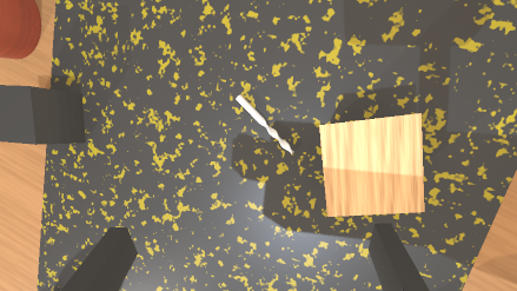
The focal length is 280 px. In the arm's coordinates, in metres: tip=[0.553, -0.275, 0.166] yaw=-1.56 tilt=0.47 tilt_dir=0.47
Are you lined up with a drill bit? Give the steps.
Drill bit: at (263, 121)
Where the gripper would land: (293, 190)
Error right in the image ≈ -0.021 m
Error up in the image ≈ 0.050 m
Image right, in the arm's axes = (cos(yaw), sin(yaw)) = (cos(-1.56), sin(-1.56)) = (0.011, -1.000)
Image up, in the arm's axes = (-sin(yaw), cos(yaw)) = (1.000, 0.011)
Move = error right × image right + error up × image up = -0.021 × (0.011, -1.000) + 0.050 × (1.000, 0.011) = (0.050, 0.022) m
New position = tip + move = (0.553, -0.275) + (0.050, 0.022) = (0.603, -0.253) m
Distance to move = √(0.050² + 0.022²) = 0.055 m
Lined up (within 0.02 m)? 0.055 ≥ 0.02, so no
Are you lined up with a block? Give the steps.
Block: at (373, 166)
Where the gripper would land: (293, 190)
Error right in the image ≈ 0.049 m
Error up in the image ≈ 0.026 m
Image right, in the arm's axes = (cos(yaw), sin(yaw)) = (cos(-1.56), sin(-1.56)) = (0.011, -1.000)
Image up, in the arm's axes = (-sin(yaw), cos(yaw)) = (1.000, 0.011)
Move = error right × image right + error up × image up = 0.049 × (0.011, -1.000) + 0.026 × (1.000, 0.011) = (0.027, -0.049) m
New position = tip + move = (0.553, -0.275) + (0.027, -0.049) = (0.580, -0.324) m
Distance to move = √(0.027² + (-0.049)²) = 0.056 m
Lined up (within 0.02 m)? 0.056 ≥ 0.02, so no
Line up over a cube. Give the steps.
Cube: at (34, 114)
Where the gripper would land: (293, 190)
Error right in the image ≈ -0.179 m
Error up in the image ≈ 0.055 m
Image right, in the arm's axes = (cos(yaw), sin(yaw)) = (cos(-1.56), sin(-1.56)) = (0.011, -1.000)
Image up, in the arm's axes = (-sin(yaw), cos(yaw)) = (1.000, 0.011)
Move = error right × image right + error up × image up = -0.179 × (0.011, -1.000) + 0.055 × (1.000, 0.011) = (0.053, 0.180) m
New position = tip + move = (0.553, -0.275) + (0.053, 0.180) = (0.606, -0.095) m
Distance to move = √(0.053² + 0.180²) = 0.188 m
Already lined up (within 0.02 m)? 0.188 ≥ 0.02, so no
